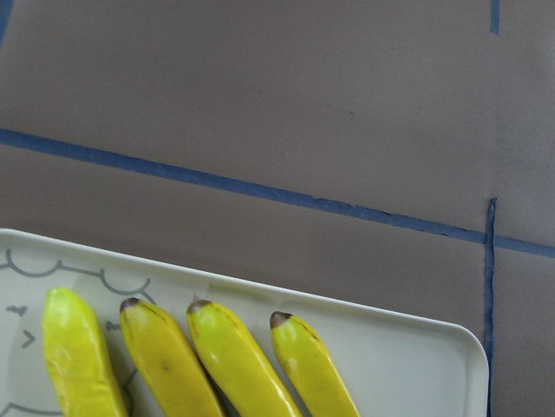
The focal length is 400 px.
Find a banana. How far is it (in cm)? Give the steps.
Location: (303, 356)
Edges: (291, 380), (330, 356)
Span in the image = √((330 - 291)² + (380 - 356)²) = 46 px
Actual span ≈ 2.9 cm
Distance from the camera = focal length · actual span / span in the image = 400 · 2.9 / 46 = 25.2 cm
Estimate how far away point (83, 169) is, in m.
0.269
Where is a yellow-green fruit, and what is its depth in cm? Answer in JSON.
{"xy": [78, 362], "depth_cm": 22.0}
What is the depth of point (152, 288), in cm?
26.7
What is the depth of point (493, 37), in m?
0.397
